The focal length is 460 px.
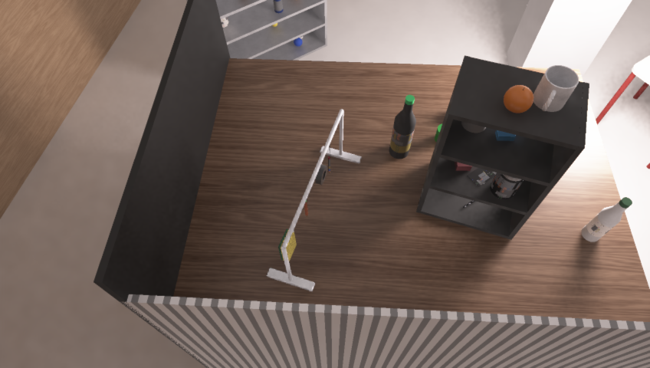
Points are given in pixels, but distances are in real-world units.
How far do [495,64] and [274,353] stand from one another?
119.6 cm

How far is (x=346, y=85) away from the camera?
1954 millimetres

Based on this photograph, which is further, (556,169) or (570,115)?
(556,169)

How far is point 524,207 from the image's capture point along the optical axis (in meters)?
1.42

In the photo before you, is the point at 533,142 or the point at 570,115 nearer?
the point at 570,115

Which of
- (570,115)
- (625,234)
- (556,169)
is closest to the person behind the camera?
(570,115)

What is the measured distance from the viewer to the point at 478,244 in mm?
1563

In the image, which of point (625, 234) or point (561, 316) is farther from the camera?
point (625, 234)

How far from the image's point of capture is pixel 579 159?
1.74 m

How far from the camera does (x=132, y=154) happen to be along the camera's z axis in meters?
2.71

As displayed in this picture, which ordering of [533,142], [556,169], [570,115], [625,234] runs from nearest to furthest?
[570,115], [556,169], [533,142], [625,234]

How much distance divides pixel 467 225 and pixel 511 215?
0.535ft

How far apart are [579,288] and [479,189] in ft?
1.51

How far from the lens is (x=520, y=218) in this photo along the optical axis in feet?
4.80

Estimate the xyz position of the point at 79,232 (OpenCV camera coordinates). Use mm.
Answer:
(-1319, 261, 2449)

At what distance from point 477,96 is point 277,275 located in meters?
0.83

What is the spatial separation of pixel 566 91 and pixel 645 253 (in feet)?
5.66

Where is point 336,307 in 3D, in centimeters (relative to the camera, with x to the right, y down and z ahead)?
(2.8, 30.9, 114.4)

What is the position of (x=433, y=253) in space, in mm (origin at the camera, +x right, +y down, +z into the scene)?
(368, 235, 1547)

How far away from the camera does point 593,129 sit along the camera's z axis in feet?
5.94

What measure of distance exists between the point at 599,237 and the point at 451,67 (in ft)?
2.99

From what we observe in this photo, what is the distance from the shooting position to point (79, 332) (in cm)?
217.3

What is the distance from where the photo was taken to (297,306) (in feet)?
3.76
